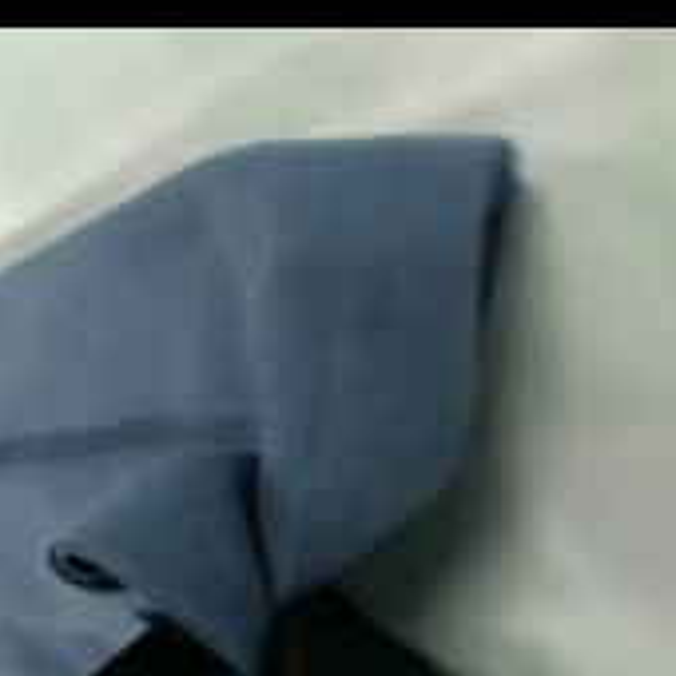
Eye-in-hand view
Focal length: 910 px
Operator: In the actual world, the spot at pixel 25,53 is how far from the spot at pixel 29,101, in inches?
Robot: Approximately 0.4in
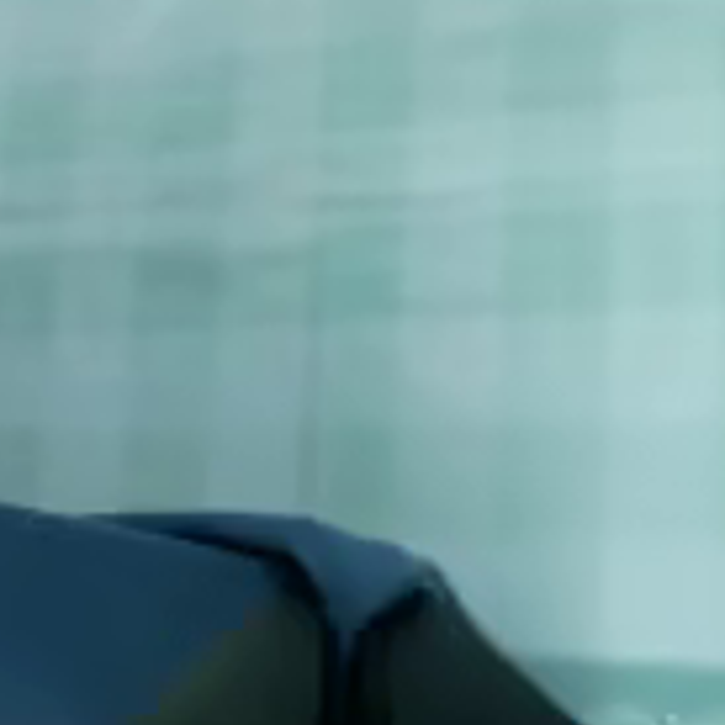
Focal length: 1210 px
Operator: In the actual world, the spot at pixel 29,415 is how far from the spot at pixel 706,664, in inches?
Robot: Approximately 11.4in
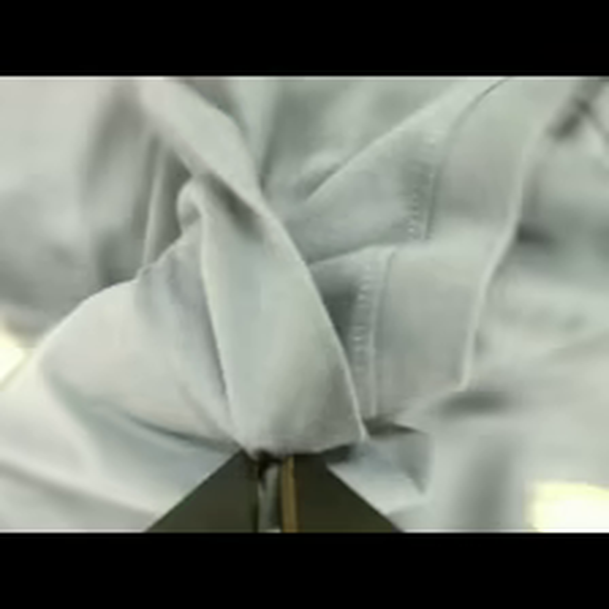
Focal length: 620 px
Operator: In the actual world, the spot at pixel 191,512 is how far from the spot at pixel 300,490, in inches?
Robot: Approximately 1.2in
